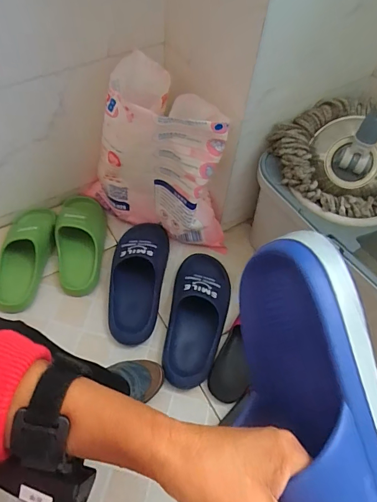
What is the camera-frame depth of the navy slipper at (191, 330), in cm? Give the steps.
Edge pixels: (207, 254), (185, 390)
Actual span across the view ≈ 27.4 cm
Span in the image = √((207 − 185)² + (390 − 254)²) = 138 px
Focal length ≈ 380 px
Depth = focal length × actual span ÷ span in the image = 380 × 27.4 ÷ 138 = 75.4 cm
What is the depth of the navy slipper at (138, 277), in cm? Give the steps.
Edge pixels: (148, 223), (125, 345)
Actual span across the view ≈ 26.3 cm
Span in the image = √((148 − 125)² + (345 − 223)²) = 124 px
Depth = focal length × actual span ÷ span in the image = 380 × 26.3 ÷ 124 = 80.6 cm
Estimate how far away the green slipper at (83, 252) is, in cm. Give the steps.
Edge pixels: (80, 195), (80, 296)
Actual span across the view ≈ 22.1 cm
Span in the image = 296 − 195 = 101 px
Depth = focal length × actual span ÷ span in the image = 380 × 22.1 ÷ 101 = 83.1 cm
